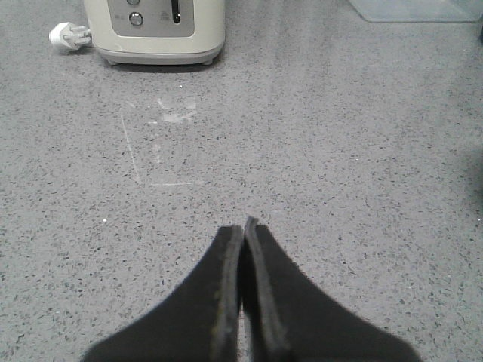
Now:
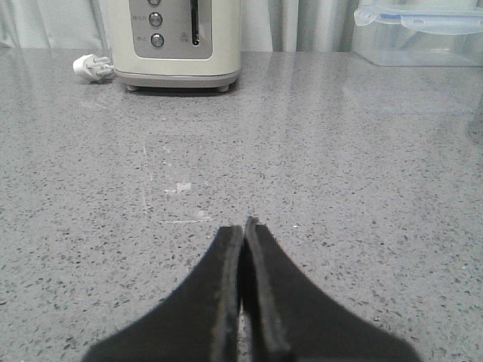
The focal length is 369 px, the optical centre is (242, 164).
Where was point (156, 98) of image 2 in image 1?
[139, 75]
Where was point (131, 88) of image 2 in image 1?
[112, 63]
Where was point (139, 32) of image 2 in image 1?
[116, 10]
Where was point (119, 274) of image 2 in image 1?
[117, 303]
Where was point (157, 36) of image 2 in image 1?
[136, 15]
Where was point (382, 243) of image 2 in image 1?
[344, 262]
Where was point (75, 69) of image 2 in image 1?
[52, 40]
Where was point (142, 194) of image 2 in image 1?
[132, 208]
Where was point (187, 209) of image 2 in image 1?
[174, 226]
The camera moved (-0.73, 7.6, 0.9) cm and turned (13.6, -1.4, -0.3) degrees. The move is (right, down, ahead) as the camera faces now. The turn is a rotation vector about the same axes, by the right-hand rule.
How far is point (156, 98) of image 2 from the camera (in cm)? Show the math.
Match in image 1: (139, 75)
Lens distortion: small
Corrected for the turn = (139, 75) rotated by (-13.6, 1.4, 0.3) degrees = (152, 164)
Disparity in y = 164 - 98 = 66 px
Pixels from centre = 164 - 164 = 0 px
Depth = (focal length × move down - pixels from centre × move ahead) / disparity = (369 × 7.6 - 0 × 0.9) / 66 = (2804.4 - 0) / 66 = 2804.4 / 66 = 42.5 cm
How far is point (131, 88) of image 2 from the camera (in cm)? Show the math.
Match in image 1: (112, 63)
Lens distortion: small
Corrected for the turn = (112, 63) rotated by (-13.6, 1.4, 0.3) degrees = (127, 153)
Disparity in y = 153 - 88 = 65 px
Pixels from centre = 153 - 164 = -11 px
Depth = (focal length × move down - pixels from centre × move ahead) / disparity = (369 × 7.6 - (-11) × 0.9) / 65 = (2804.4 - (-9.9)) / 65 = 2814.3 / 65 = 43.3 cm
